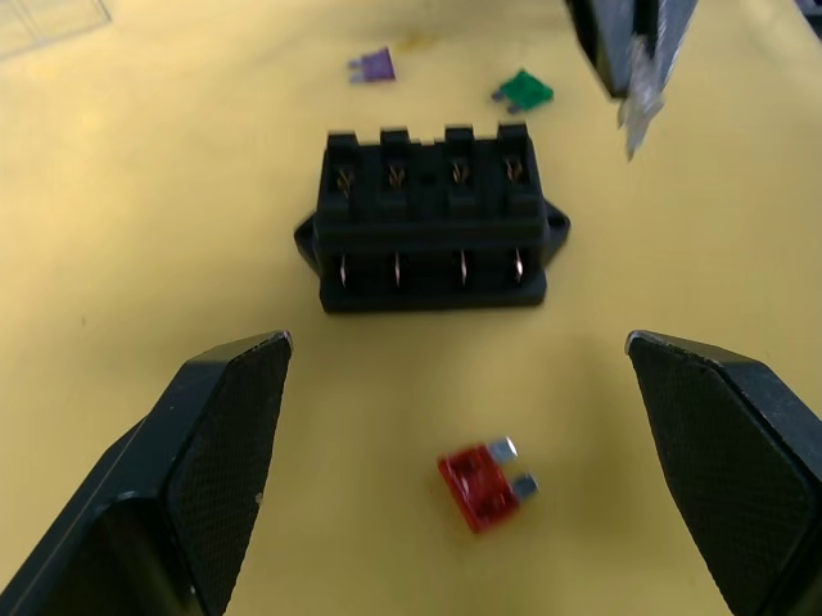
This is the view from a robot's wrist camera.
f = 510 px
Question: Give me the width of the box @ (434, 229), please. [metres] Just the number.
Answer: 0.048

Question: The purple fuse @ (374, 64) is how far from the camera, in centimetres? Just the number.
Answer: 20.6

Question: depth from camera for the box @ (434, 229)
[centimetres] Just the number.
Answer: 13.1

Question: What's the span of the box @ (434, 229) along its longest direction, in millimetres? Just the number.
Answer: 78

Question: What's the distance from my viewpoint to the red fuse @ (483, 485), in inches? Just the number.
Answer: 4.4

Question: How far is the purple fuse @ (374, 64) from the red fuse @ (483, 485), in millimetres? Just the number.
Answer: 170

